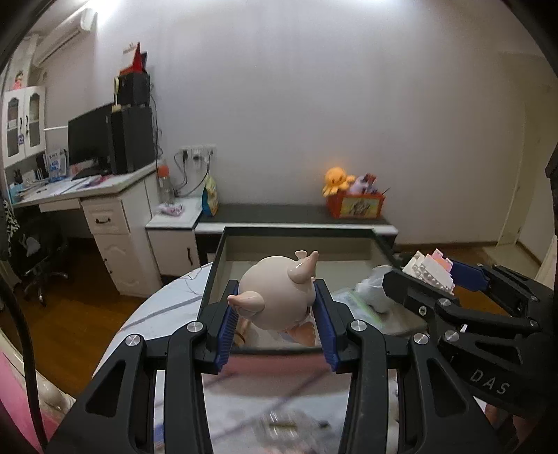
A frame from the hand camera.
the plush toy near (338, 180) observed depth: 114.9 centimetres.
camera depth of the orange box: 117.5 centimetres.
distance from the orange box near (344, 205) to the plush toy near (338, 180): 14.9 centimetres.
